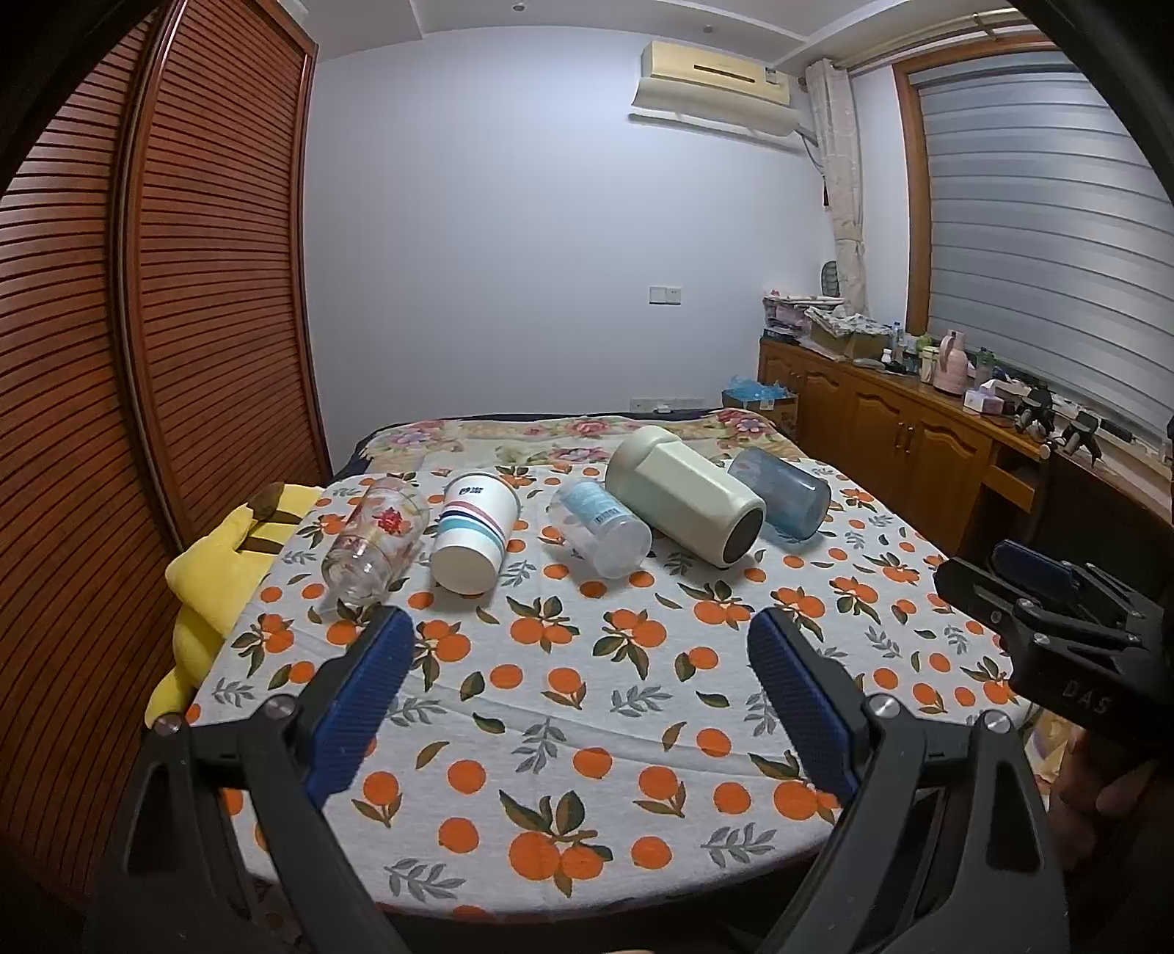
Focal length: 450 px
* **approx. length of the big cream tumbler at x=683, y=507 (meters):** 0.15
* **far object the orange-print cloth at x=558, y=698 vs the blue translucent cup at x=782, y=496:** blue translucent cup
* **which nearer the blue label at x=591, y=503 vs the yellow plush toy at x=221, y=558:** blue label
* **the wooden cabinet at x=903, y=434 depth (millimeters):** 1357
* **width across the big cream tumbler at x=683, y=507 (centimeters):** 8
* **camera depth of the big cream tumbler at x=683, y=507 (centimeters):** 37
